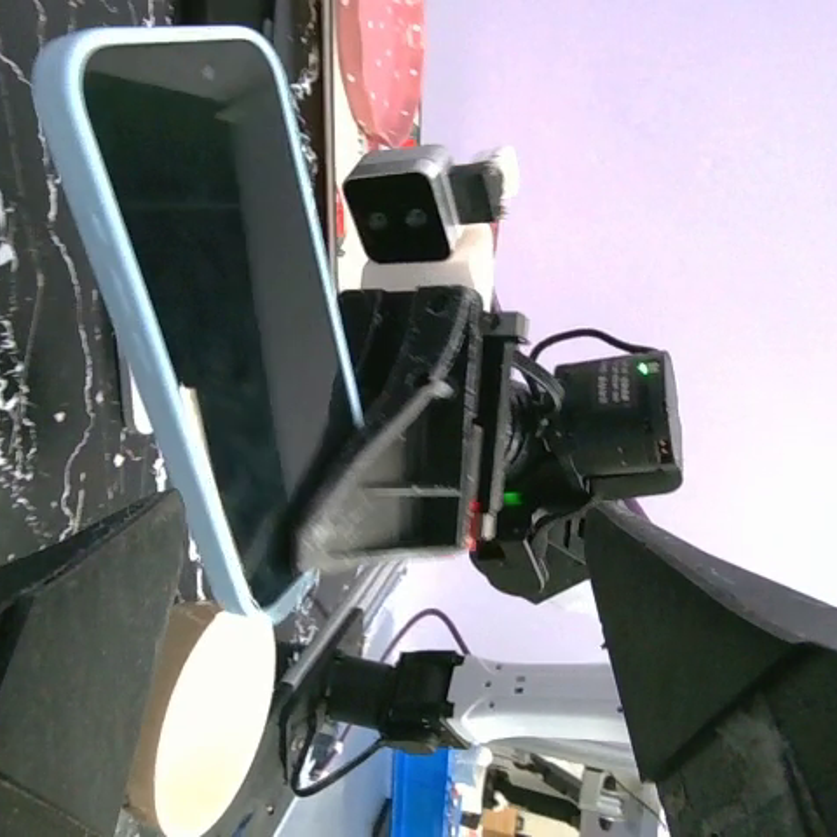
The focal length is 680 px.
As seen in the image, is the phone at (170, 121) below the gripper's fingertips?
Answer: no
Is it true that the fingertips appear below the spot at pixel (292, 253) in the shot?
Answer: yes
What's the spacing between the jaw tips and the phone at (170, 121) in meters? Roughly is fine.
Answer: 0.10m
